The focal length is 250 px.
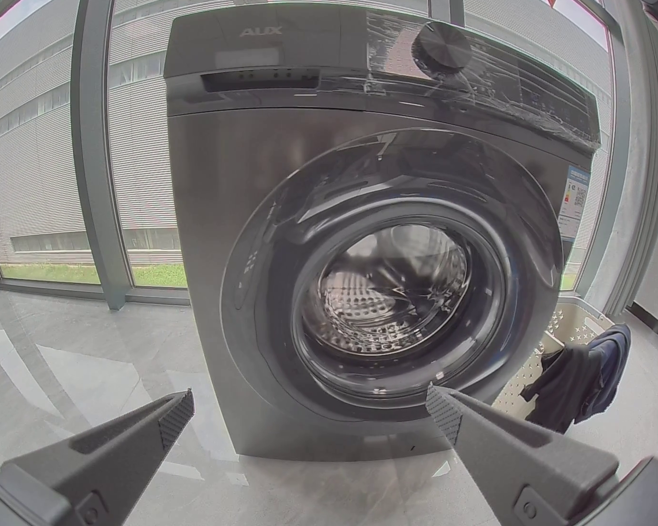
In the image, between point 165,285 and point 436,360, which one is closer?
point 436,360

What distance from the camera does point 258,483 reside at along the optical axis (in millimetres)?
449

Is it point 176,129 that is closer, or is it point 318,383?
point 176,129

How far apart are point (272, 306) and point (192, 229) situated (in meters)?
0.136

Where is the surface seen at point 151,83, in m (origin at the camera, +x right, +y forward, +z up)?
(-0.718, 0.744, 0.762)

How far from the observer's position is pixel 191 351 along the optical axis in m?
0.823

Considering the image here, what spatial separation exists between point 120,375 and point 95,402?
134 millimetres

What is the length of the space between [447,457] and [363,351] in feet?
1.468

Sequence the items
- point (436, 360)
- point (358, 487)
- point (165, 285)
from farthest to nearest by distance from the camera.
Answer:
point (165, 285) → point (358, 487) → point (436, 360)

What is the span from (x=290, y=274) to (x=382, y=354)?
28.6cm

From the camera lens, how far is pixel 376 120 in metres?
0.233

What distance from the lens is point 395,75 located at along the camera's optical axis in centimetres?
20.9

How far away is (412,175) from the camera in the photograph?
0.236m

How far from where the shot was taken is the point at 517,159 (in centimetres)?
25.5

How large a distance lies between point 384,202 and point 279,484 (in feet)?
2.106

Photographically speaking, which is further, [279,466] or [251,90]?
[279,466]

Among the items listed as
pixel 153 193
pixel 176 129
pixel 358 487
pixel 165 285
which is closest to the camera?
pixel 176 129

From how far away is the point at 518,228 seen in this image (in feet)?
0.854

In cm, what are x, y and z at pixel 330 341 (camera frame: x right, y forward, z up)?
(0.4, 44.3, -14.4)

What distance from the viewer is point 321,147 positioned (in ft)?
0.792

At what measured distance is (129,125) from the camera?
797mm

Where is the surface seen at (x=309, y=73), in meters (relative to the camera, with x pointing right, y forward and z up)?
(-0.015, 0.207, 0.185)

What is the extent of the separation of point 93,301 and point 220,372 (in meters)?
1.281
